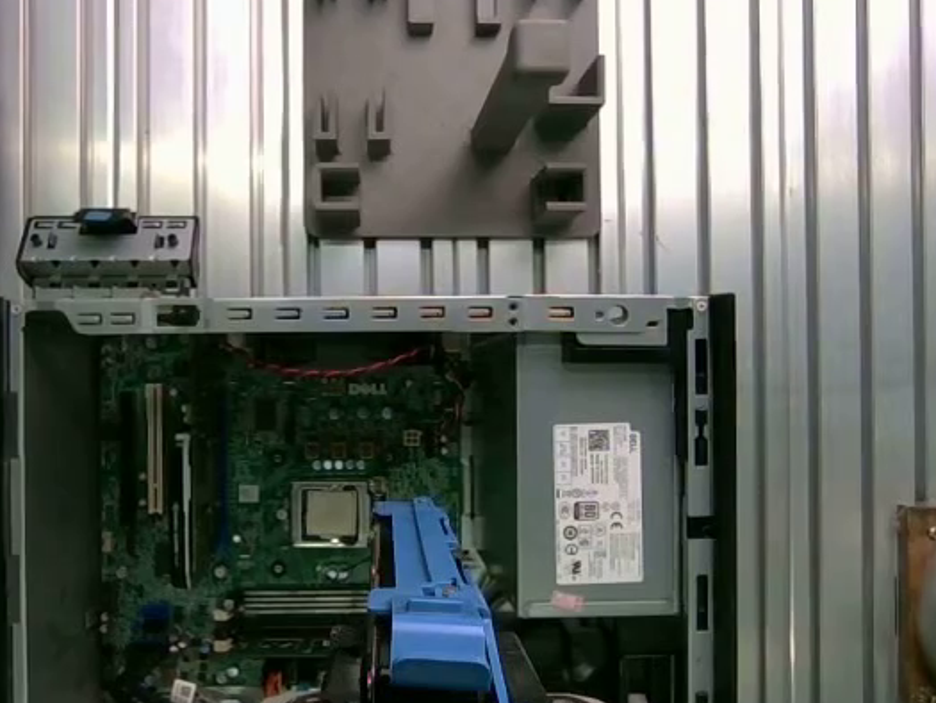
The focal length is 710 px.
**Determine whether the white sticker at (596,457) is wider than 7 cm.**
no

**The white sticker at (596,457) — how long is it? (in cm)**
roughly 7.7 cm

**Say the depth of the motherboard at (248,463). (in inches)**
roughly 18.6 in

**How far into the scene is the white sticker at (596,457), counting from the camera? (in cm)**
roughly 34.0 cm

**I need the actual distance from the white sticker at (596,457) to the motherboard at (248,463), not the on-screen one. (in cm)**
roughly 23.6 cm

